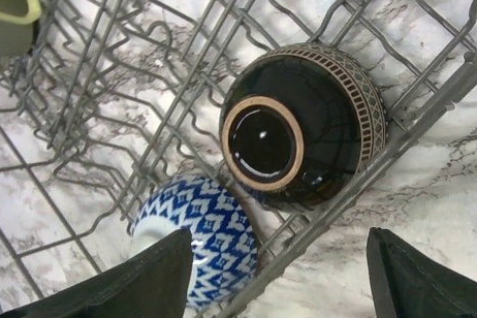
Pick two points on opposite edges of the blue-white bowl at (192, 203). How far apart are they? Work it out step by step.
True size ≈ 10.2 cm
Opposite edges: (151, 196), (246, 282)
Size in pixels = √((246 − 151)² + (282 − 196)²) = 128 px
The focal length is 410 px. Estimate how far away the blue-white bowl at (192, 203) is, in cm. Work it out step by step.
Depth = focal length × true size / size in pixels = 410 × 10.2 / 128 = 32.7 cm
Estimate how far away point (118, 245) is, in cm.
44.1
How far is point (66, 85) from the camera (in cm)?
41.6
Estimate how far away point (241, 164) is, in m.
0.24
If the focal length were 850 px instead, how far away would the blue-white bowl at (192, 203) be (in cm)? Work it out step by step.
Depth = focal length × true size / size in pixels = 850 × 10.2 / 128 = 67.7 cm
